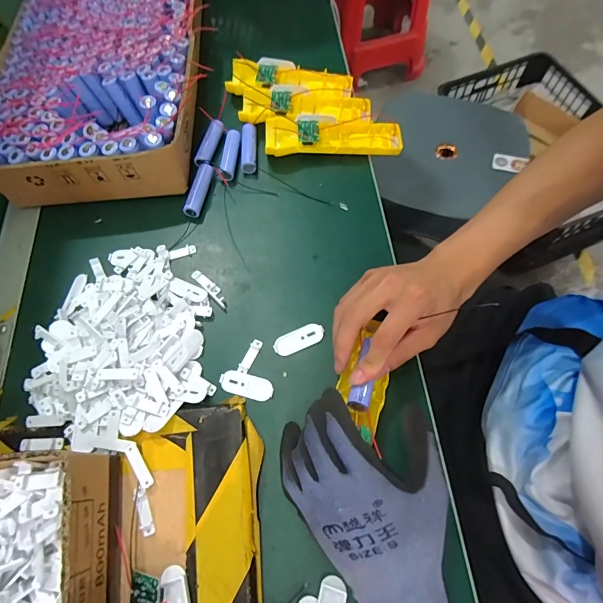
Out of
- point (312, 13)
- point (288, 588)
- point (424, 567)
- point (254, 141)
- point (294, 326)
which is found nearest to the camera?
point (424, 567)

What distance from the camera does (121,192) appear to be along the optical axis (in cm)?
44.1

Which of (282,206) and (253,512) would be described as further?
(282,206)

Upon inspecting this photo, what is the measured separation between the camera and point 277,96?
485 millimetres

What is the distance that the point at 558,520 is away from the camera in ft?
1.258

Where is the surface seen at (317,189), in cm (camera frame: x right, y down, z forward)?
(1.8, -13.3, 45.5)

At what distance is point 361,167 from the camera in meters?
0.467

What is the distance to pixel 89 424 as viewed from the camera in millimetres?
324

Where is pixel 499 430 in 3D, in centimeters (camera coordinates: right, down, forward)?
(22.3, 14.5, 43.5)

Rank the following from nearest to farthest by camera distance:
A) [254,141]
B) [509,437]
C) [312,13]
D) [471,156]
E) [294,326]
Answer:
[294,326] < [509,437] < [254,141] < [312,13] < [471,156]

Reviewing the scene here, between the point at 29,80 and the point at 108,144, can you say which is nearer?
the point at 108,144

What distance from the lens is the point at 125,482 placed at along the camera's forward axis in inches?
12.42

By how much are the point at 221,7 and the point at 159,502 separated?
27.05 inches

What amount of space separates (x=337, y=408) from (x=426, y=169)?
2.107ft

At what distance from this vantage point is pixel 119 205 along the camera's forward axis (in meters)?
0.454

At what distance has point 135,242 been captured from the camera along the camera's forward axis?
42.9cm

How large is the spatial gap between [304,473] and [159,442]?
131mm

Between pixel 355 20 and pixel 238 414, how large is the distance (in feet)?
5.282

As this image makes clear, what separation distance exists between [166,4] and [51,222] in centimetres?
31.9

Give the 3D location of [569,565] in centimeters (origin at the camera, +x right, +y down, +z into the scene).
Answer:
(25.1, 24.7, 36.3)

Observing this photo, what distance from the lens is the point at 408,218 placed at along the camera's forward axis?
2.549 feet

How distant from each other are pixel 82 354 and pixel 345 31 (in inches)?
62.10
